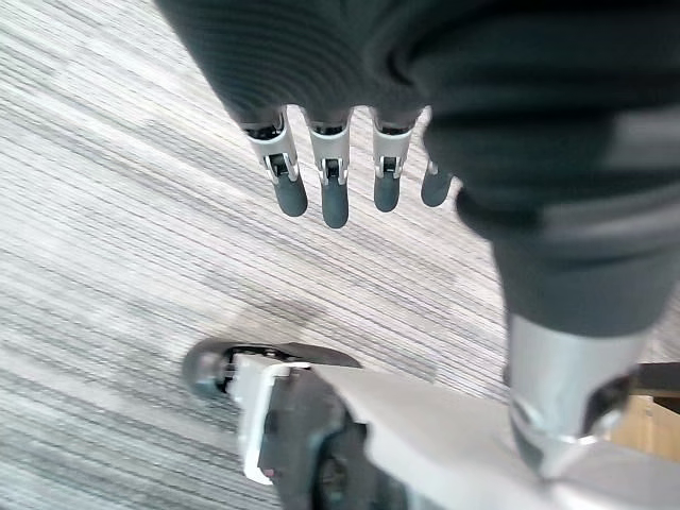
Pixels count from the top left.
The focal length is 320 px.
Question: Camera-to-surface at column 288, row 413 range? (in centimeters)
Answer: 15

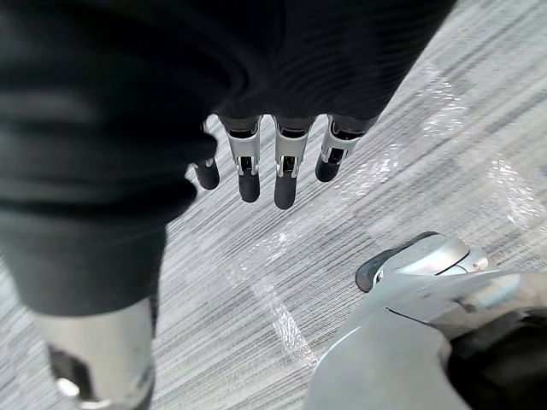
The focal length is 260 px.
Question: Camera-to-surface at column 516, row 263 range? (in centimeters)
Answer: 42

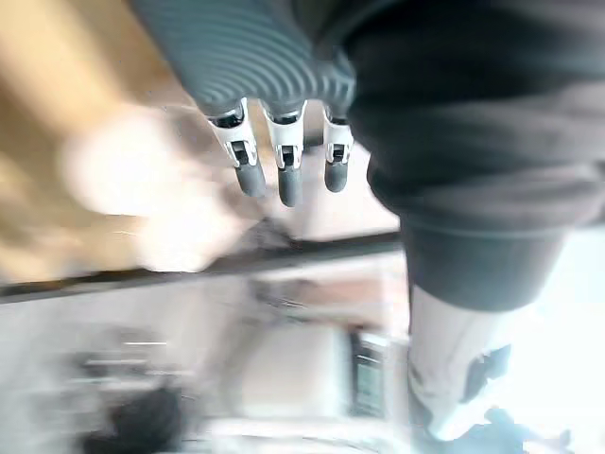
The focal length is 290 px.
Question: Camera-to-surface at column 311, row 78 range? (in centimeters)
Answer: 6

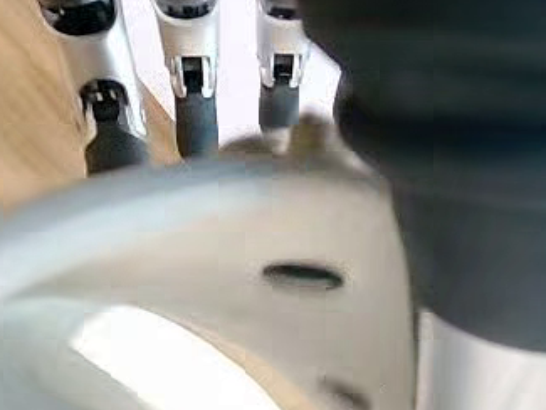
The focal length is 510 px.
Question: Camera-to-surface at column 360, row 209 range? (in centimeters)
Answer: 8

